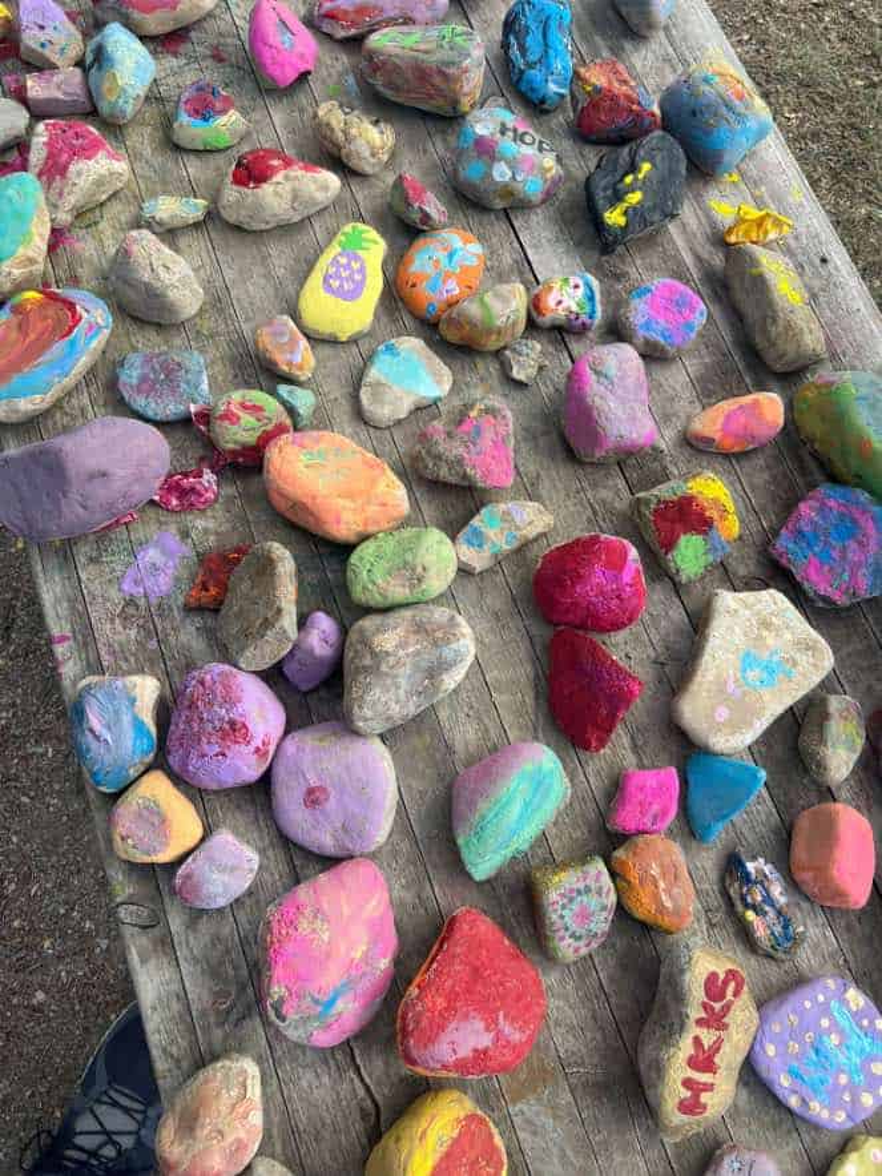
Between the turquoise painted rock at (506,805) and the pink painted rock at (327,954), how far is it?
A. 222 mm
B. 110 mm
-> B
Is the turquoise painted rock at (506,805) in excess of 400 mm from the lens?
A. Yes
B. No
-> A
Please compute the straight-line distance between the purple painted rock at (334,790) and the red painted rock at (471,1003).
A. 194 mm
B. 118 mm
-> B
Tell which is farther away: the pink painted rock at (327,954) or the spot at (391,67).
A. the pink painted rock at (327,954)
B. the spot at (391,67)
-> B
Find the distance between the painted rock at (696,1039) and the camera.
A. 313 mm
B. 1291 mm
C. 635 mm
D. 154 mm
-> C
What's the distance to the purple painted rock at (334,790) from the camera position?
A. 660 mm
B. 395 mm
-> A
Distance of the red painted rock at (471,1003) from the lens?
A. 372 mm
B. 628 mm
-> B
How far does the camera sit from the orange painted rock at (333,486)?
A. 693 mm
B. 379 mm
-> A
